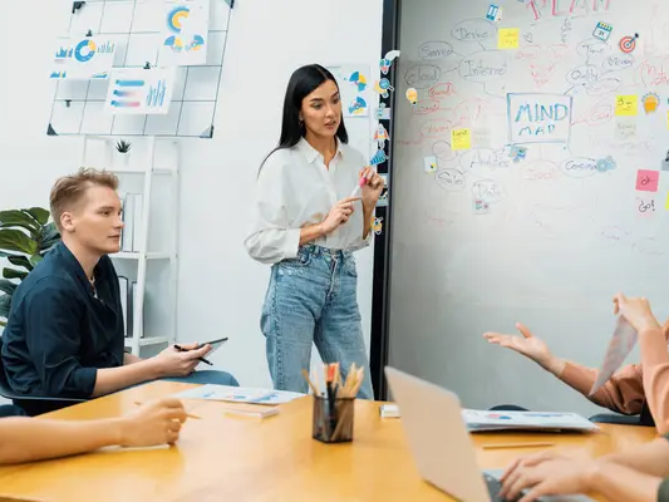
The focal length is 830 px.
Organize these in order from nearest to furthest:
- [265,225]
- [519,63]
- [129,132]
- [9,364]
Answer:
[9,364]
[265,225]
[519,63]
[129,132]

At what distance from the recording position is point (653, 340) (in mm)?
1682

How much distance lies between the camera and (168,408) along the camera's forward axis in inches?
60.9

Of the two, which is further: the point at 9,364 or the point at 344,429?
the point at 9,364

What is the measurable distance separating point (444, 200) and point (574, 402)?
3.24ft

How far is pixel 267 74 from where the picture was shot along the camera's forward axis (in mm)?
3822

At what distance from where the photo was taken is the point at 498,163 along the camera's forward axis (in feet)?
11.3

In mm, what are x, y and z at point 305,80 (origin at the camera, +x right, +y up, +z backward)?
(-101, 597, -2923)

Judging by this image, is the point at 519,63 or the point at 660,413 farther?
the point at 519,63

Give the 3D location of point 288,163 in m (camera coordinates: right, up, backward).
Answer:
(-0.16, 0.30, -2.89)

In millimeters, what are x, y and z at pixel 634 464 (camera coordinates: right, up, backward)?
(491, -350, -1357)

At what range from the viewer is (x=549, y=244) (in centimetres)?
339

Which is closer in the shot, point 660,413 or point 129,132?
point 660,413

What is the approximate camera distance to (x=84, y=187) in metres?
2.58

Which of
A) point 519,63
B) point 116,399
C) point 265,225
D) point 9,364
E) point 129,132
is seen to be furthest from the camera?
point 129,132

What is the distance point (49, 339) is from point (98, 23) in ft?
7.67

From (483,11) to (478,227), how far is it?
90 cm

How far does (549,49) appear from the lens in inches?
133

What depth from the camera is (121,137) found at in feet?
13.1

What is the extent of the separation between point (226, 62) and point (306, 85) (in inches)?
42.5

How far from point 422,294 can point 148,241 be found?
1.35m

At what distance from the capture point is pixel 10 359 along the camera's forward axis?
234 cm

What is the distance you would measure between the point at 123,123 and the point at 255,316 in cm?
114
